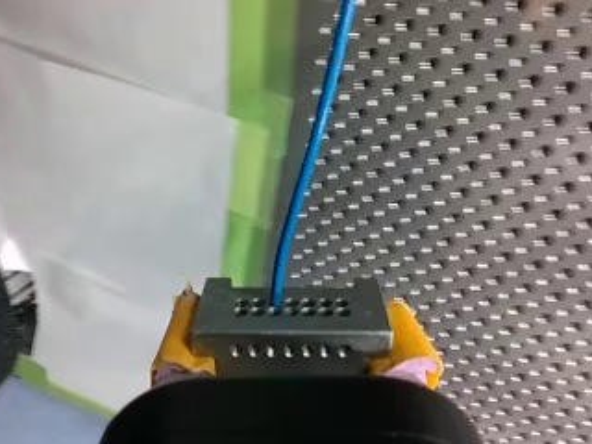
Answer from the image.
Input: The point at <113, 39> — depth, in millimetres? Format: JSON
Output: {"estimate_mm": 439}
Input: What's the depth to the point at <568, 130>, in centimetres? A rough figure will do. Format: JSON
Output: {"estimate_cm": 34}
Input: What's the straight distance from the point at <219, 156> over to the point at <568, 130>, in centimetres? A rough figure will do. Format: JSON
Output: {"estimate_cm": 25}
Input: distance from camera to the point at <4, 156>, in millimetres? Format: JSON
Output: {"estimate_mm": 562}
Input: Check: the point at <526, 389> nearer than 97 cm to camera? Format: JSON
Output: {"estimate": true}
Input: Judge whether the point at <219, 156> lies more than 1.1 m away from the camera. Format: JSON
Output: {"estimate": false}
